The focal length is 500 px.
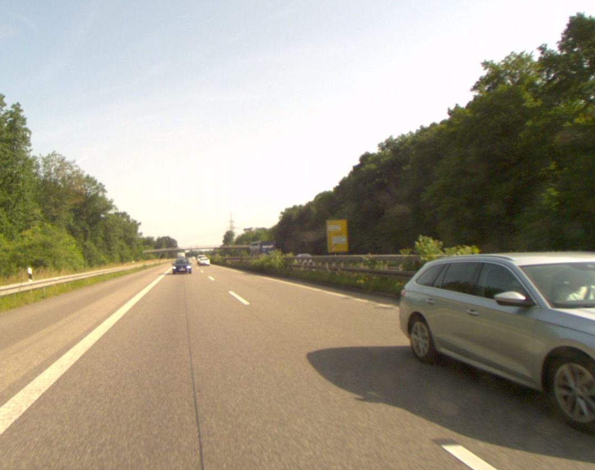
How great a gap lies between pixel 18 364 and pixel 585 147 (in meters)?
57.6

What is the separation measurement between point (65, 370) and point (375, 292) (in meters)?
5.25

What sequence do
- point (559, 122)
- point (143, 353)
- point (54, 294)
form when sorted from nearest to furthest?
point (143, 353) → point (54, 294) → point (559, 122)

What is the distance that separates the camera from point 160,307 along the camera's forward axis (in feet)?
51.9

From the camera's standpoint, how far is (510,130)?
63672 mm

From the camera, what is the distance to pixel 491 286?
8518 millimetres

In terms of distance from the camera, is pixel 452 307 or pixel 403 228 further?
pixel 403 228

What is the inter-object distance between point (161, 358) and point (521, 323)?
5001mm

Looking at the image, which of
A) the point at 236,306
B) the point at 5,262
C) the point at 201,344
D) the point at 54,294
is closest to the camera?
the point at 201,344

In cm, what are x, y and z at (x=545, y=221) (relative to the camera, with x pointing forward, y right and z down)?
(5265, 2145, -100)

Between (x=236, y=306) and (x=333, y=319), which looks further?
(x=236, y=306)

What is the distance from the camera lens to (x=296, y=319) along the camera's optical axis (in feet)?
41.9

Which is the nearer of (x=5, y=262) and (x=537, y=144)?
(x=5, y=262)

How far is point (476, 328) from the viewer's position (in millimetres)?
6757

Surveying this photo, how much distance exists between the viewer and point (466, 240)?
73.4m

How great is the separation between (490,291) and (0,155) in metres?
72.4

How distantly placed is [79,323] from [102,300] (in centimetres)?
677

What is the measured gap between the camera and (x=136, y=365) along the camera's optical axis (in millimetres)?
7274

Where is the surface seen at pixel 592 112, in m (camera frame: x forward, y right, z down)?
(47.15, 22.20, -9.50)

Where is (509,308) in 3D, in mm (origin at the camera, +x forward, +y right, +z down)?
(7132, 2526, 966)

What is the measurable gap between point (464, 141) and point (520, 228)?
1382cm

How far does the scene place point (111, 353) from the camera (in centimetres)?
831

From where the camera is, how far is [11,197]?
2506 inches
